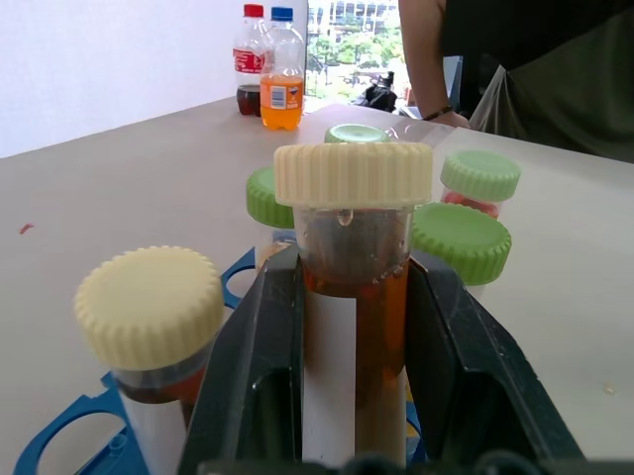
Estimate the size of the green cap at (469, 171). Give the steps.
Physical size ≈ 3.6 cm
Endpoints: (444, 163), (515, 187)
Size in pixels = √((515 - 444)² + (187 - 163)²) = 75 px
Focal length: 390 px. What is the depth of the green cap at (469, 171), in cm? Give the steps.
Distance from the camera = focal length · physical size / size in pixels = 390 · 3.6 / 75 = 18.7 cm
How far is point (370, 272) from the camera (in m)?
0.074
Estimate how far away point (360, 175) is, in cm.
6.8
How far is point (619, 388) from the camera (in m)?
0.220
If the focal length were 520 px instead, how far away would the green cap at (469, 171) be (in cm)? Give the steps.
Distance from the camera = focal length · physical size / size in pixels = 520 · 3.6 / 75 = 25.0 cm
